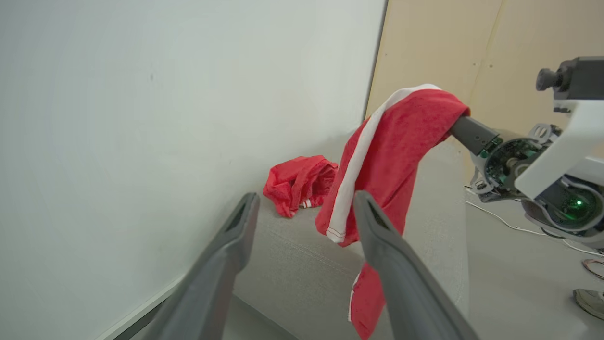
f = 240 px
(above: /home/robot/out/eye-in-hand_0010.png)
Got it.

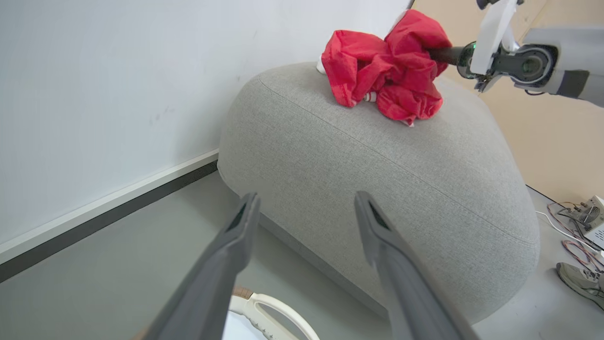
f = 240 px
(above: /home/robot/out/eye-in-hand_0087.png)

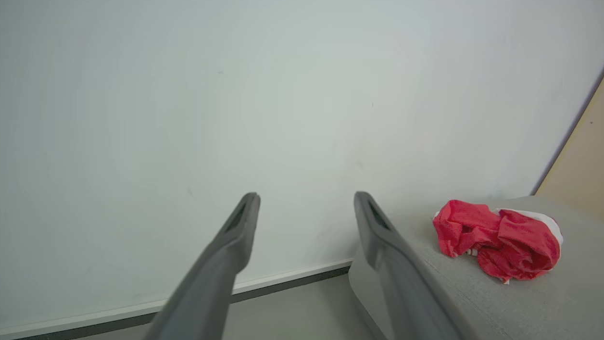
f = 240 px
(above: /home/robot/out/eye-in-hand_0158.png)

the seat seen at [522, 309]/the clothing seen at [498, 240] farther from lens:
clothing
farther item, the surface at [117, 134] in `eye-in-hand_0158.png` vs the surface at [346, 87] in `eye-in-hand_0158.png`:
surface at [346, 87] in `eye-in-hand_0158.png`
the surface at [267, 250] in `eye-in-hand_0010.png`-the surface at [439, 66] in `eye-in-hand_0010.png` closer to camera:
surface at [267, 250] in `eye-in-hand_0010.png`
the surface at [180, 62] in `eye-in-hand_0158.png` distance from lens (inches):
15
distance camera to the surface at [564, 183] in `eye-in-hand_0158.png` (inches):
45
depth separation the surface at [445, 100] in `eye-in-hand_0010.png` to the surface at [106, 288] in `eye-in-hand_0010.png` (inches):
11
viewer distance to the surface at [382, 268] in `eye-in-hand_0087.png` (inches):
3
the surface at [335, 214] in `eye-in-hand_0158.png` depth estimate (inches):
28
